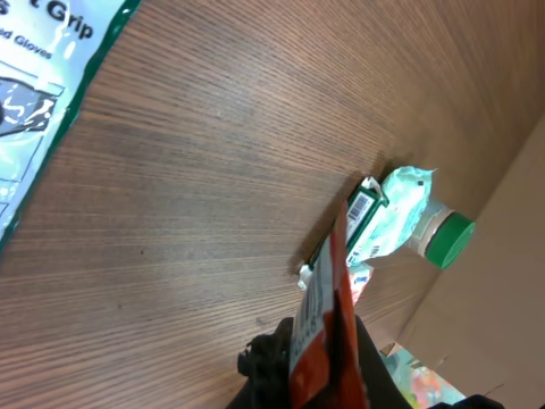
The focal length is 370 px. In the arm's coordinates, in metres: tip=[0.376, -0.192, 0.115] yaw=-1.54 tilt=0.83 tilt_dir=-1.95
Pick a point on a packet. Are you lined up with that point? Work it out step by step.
Packet: at (35, 43)
Going straight down, the gripper lands at: (112, 138)
Gap right in the image ≈ -0.013 m
Gap up in the image ≈ 0.047 m
Image right, in the arm's axes = (cos(yaw), sin(yaw)) = (cos(-1.54), sin(-1.54)) = (0.031, -1.000)
Image up, in the arm's axes = (-sin(yaw), cos(yaw)) = (1.000, 0.031)
Move = gap right × image right + gap up × image up = -0.013 × (0.031, -1.000) + 0.047 × (1.000, 0.031) = (0.047, 0.014) m
Goal = tip + move = (0.376, -0.192) + (0.047, 0.014) = (0.423, -0.178) m
Length of the move = √(0.047² + 0.014²) = 0.049 m
Lined up (within 0.02 m)? 0.049 ≥ 0.02, so no
